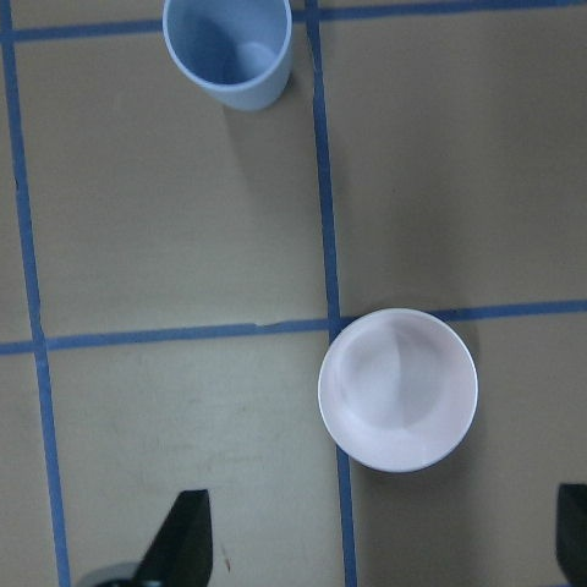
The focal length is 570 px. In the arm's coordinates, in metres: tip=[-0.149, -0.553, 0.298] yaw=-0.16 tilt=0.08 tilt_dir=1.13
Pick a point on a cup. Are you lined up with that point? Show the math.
Cup: at (230, 45)
Where the gripper would land: (346, 352)
Error right in the picture: about -0.085 m
Error up in the picture: about 0.244 m
Picture right, in the arm's axes = (cos(yaw), sin(yaw)) = (cos(-0.16), sin(-0.16)) = (0.987, -0.159)
Picture up, in the arm's axes = (-sin(yaw), cos(yaw)) = (0.159, 0.987)
Move = error right * picture right + error up * picture up = -0.085 * (0.987, -0.159) + 0.244 * (0.159, 0.987) = (-0.045, 0.254) m
Target = tip + move = (-0.149, -0.553) + (-0.045, 0.254) = (-0.194, -0.299) m
Length of the move = sqrt((-0.045)^2 + 0.254^2) = 0.258 m
Lined up (within 0.02 m)? 0.258 >= 0.02, so no
